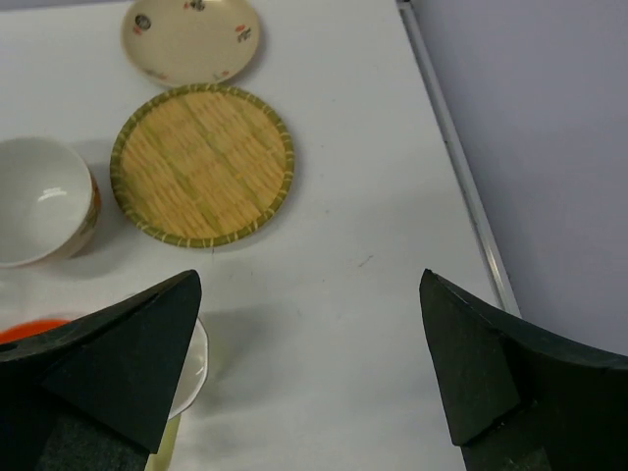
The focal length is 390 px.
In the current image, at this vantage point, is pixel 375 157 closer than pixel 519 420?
No

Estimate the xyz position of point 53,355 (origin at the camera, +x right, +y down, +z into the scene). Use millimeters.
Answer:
(-50, 23, 71)

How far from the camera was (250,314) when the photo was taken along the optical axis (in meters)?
0.361

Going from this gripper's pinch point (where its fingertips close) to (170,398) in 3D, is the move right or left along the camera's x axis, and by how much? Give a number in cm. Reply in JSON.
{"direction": "left", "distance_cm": 4.3}

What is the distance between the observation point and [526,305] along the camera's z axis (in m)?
0.406

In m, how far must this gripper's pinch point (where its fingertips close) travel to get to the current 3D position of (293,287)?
0.226

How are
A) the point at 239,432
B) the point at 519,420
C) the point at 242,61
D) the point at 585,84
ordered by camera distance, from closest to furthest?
the point at 519,420
the point at 585,84
the point at 239,432
the point at 242,61

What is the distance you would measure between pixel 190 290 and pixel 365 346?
0.253m

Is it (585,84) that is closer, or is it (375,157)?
(585,84)

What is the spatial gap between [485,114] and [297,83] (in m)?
0.211

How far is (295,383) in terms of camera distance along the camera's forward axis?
13.67 inches

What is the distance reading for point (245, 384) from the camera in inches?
13.52

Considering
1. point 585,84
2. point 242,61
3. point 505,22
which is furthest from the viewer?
point 242,61

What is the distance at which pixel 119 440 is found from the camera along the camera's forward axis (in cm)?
9.2

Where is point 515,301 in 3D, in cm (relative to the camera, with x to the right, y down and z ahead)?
(20.0, 7.1, 39.6)

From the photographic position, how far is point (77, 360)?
0.253ft

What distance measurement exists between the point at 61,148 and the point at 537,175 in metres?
0.433

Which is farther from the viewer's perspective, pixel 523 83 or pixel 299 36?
pixel 299 36

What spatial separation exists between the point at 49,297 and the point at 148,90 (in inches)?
9.24

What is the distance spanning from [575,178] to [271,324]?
29.2 cm

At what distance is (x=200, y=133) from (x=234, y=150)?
0.040 metres

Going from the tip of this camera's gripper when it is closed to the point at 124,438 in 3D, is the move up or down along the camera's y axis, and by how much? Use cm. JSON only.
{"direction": "down", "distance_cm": 3.2}

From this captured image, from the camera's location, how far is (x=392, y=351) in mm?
363

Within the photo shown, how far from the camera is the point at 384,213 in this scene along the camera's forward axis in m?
0.403

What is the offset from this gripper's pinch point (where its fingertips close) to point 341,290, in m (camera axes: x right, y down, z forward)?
(0.025, 0.037, 0.226)

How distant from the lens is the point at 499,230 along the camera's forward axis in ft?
1.408

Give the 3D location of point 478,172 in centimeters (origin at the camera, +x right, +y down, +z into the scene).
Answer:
(18.2, -7.1, 44.7)
